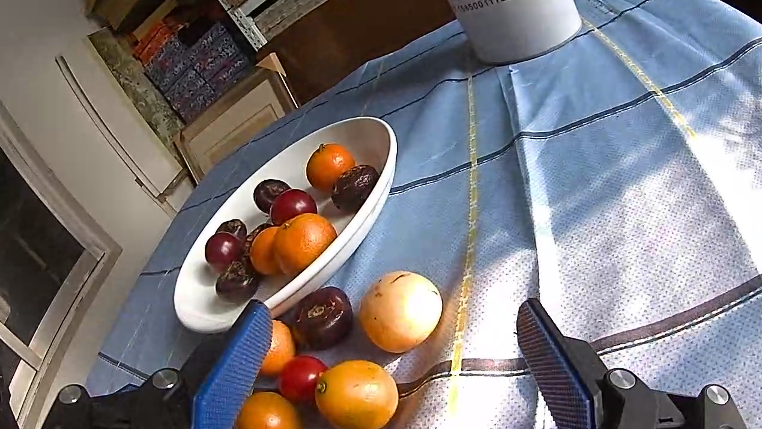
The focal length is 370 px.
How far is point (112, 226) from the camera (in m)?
1.14
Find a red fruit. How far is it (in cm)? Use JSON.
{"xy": [291, 204], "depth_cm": 29.4}
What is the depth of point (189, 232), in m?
0.54
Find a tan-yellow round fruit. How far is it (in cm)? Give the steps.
Location: (401, 310)
Opposite edges: (369, 338), (432, 283)
Apparent size = √((432 − 369)² + (338 − 283)²) = 84 px
Real size ≈ 4.3 cm
Distance = focal length × real size ÷ apparent size = 370 × 4.3 ÷ 84 = 18.9 cm
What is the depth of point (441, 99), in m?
0.38
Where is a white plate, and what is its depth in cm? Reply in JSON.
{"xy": [371, 142], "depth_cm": 34.6}
